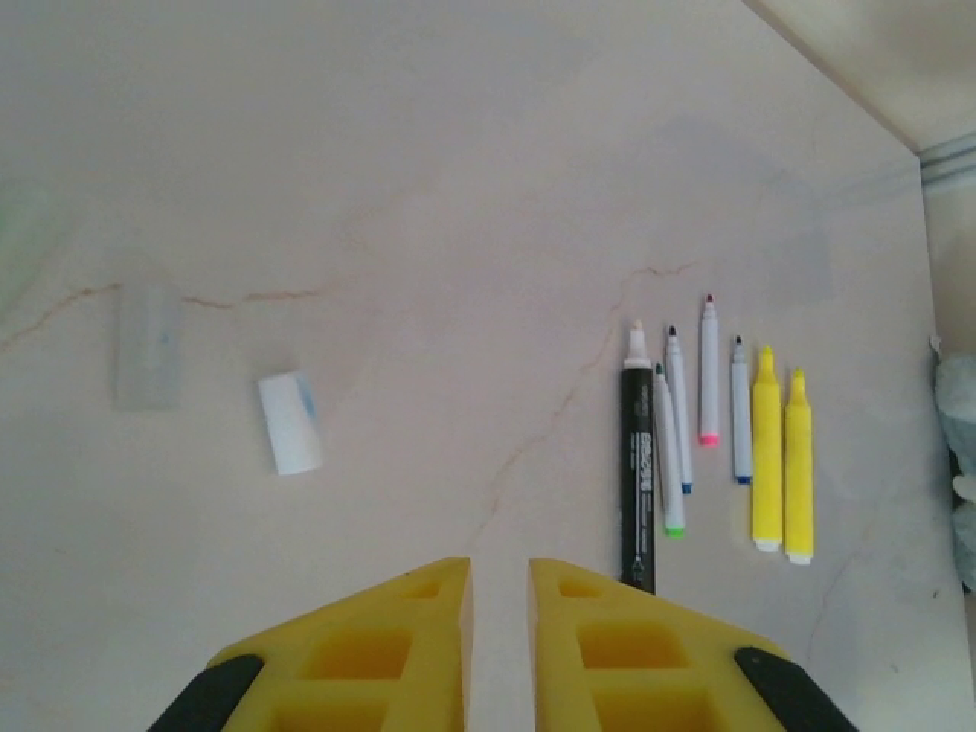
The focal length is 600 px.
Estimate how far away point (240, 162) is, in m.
0.197
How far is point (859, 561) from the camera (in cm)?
42.9
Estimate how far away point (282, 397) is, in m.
0.184
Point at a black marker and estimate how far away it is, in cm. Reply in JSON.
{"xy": [638, 377], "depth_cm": 28.8}
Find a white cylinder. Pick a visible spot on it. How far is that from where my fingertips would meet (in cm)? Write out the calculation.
Where the fingertips would meet: at (498, 588), depth ≈ 9.4 cm
White cylinder: at (285, 395), depth ≈ 18.4 cm
Ahead = object depth - fingertip depth = 18.4 - 9.4 = 9.0 cm
Right of the fingertips ≈ -6.4 cm
Down from the fingertips ≈ -2.5 cm
Distance = sqrt(ahead^2 + right^2 + down^2) = sqrt(9.0^2 + (-6.4)^2 + (-2.5)^2) = 11.3 cm
